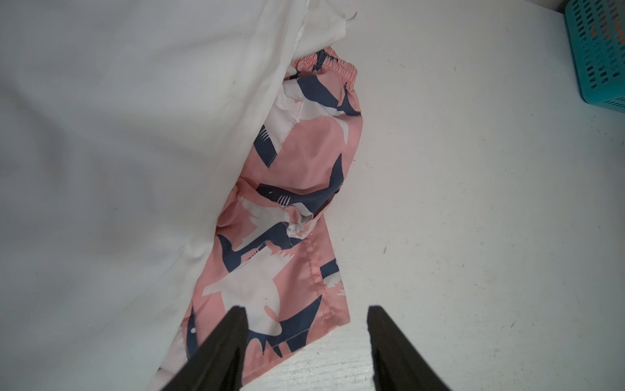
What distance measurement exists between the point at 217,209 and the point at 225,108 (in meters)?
0.080

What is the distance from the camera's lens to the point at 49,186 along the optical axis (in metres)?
0.162

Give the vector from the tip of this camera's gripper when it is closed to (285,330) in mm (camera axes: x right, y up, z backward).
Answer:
(-22, -65, -100)

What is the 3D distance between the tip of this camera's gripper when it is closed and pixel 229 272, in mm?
117

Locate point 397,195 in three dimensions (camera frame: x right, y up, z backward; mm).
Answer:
(106, -4, -264)

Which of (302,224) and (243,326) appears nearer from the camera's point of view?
(243,326)

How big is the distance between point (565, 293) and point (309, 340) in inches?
14.41

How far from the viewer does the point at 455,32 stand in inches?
13.30

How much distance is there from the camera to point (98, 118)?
6.59 inches

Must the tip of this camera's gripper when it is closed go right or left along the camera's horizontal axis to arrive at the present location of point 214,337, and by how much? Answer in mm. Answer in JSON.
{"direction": "left", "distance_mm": 32}

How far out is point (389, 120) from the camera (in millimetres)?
281

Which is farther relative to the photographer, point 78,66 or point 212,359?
point 78,66

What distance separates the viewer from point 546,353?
27.3 cm

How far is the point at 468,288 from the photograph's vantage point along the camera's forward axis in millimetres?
264

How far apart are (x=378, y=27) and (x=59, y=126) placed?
35.8 centimetres

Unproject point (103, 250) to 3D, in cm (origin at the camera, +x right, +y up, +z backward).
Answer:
(-15.6, -4.1, -16.5)

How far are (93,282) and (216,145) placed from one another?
13.0 cm

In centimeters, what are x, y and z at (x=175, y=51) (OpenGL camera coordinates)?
(-10.5, 10.4, -17.3)

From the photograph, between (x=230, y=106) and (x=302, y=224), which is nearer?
(x=230, y=106)

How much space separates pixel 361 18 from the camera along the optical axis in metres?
0.300

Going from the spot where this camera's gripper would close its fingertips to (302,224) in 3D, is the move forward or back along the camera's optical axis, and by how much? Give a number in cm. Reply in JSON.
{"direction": "forward", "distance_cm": 11.5}

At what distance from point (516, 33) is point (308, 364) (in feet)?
1.848

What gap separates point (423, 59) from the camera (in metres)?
0.313

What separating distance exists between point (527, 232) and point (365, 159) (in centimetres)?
25.2

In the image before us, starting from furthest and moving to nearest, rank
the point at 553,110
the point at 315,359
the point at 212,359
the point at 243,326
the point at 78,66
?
1. the point at 553,110
2. the point at 315,359
3. the point at 78,66
4. the point at 243,326
5. the point at 212,359

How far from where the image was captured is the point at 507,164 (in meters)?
0.314

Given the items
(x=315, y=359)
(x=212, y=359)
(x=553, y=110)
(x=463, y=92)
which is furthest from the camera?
(x=553, y=110)
